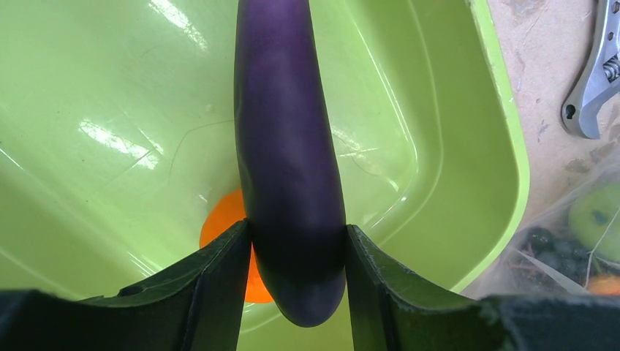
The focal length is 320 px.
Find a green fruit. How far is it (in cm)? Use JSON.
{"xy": [595, 208], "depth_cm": 28.7}
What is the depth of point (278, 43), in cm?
12.2
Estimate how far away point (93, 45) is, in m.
0.18
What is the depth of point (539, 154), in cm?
28.7
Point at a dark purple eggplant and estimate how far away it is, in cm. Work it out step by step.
Location: (291, 188)
Endpoints: (239, 169), (334, 152)
Size in pixels = sqrt((334 - 239)^2 + (169 - 152)^2) = 97 px
True size: about 4.2 cm
Depth = focal length * true size / size in pixels = 320 * 4.2 / 97 = 13.9 cm
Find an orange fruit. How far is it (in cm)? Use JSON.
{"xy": [227, 213], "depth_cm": 19.2}
